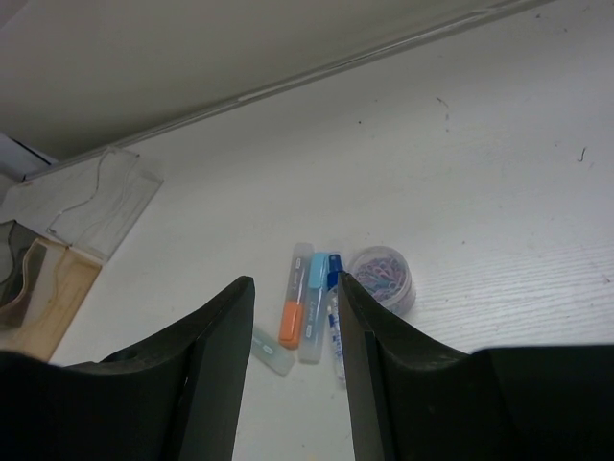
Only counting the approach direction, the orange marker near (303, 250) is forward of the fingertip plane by 0.188 m.
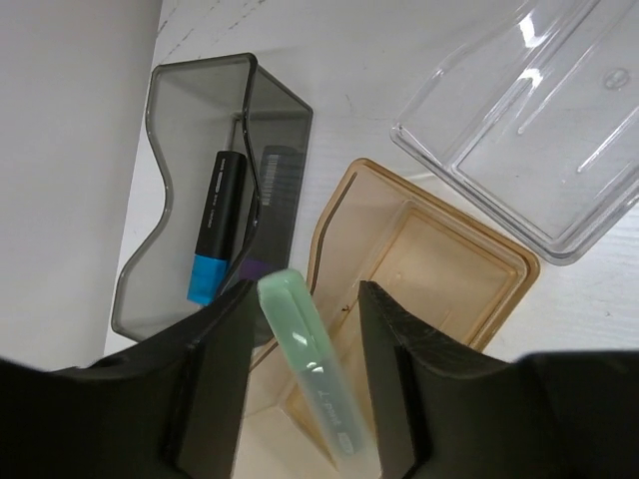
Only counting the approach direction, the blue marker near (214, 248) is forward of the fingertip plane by 0.080 m.
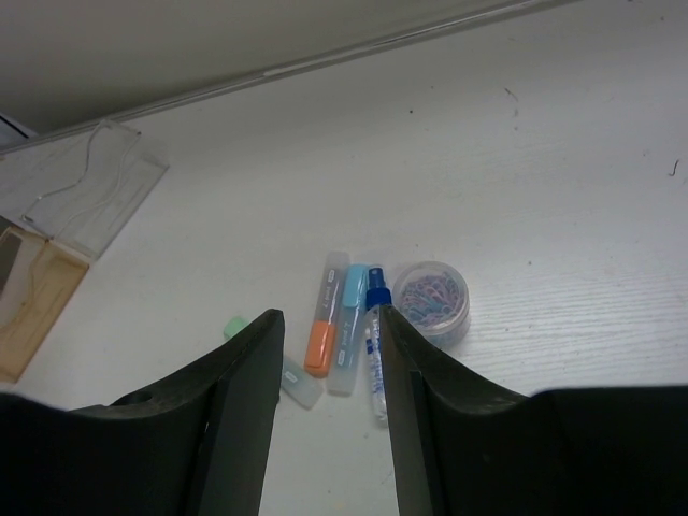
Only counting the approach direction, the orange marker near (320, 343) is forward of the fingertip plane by 0.105 m.
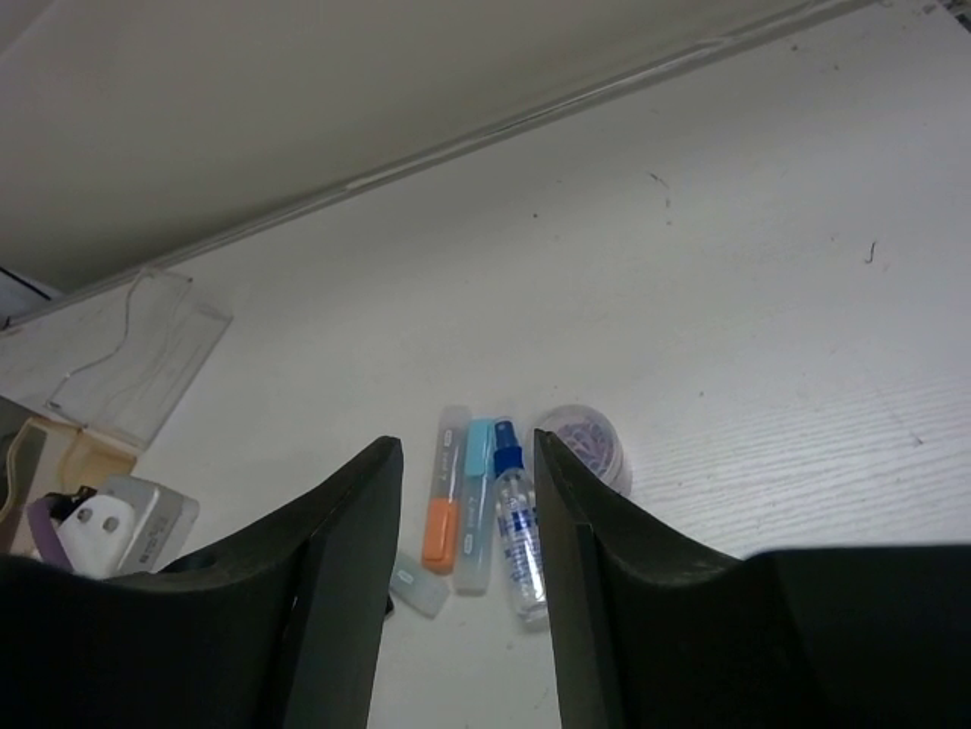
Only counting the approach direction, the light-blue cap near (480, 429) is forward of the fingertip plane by 0.159 m.
